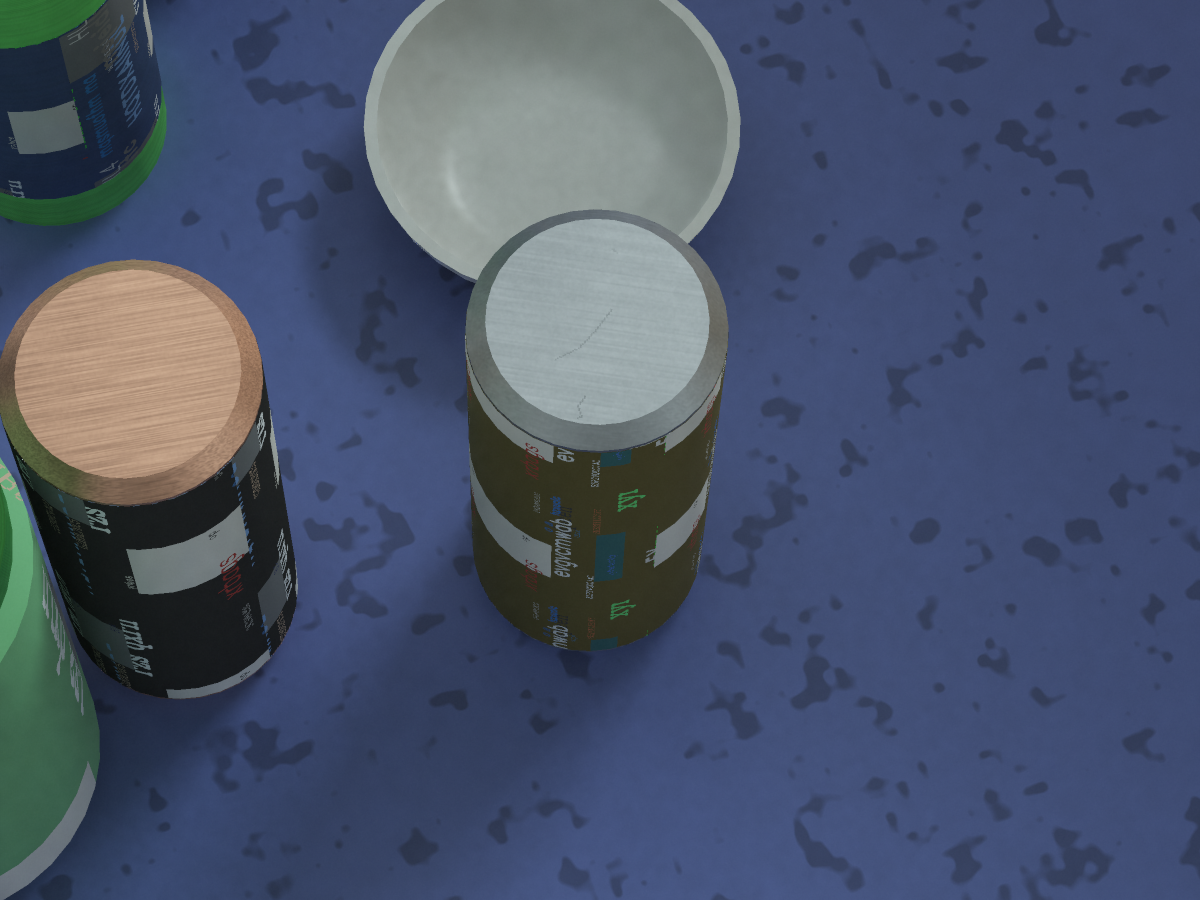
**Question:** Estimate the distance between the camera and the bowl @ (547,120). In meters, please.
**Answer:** about 0.915 meters

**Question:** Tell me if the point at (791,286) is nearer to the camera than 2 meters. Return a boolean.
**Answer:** true

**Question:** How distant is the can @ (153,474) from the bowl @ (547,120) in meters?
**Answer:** about 0.208 meters

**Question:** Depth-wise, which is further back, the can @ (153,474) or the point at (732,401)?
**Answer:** the point at (732,401)

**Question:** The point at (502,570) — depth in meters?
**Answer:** about 0.838 meters

